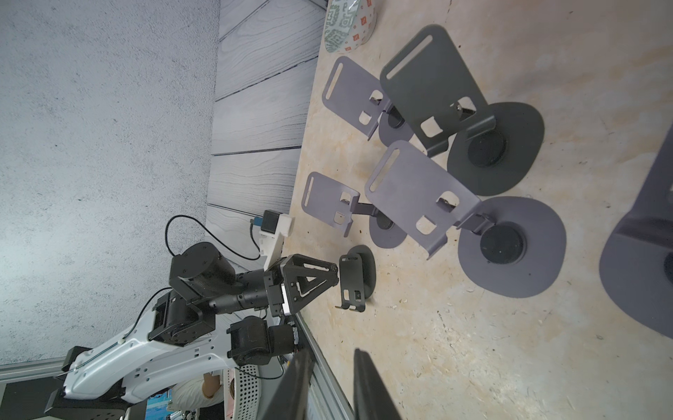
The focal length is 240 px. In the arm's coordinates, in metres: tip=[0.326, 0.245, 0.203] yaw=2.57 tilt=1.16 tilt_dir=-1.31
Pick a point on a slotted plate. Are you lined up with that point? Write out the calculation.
Slotted plate: at (405, 196)
Going straight down, the gripper lands at: (537, 319)
Error right in the image ≈ -0.044 m
Error up in the image ≈ 0.093 m
Image right, in the arm's axes = (cos(yaw), sin(yaw)) = (cos(2.57), sin(2.57)) = (-0.841, 0.541)
Image up, in the arm's axes = (-sin(yaw), cos(yaw)) = (-0.541, -0.841)
Move = error right × image right + error up × image up = -0.044 × (-0.841, 0.541) + 0.093 × (-0.541, -0.841) = (-0.013, -0.102) m
Target = tip + move = (0.326, 0.245) + (-0.013, -0.102) = (0.313, 0.143) m
Length of the move = √((-0.013)² + (-0.102)²) = 0.103 m
Lined up (within 0.02 m)? 0.103 ≥ 0.02, so no
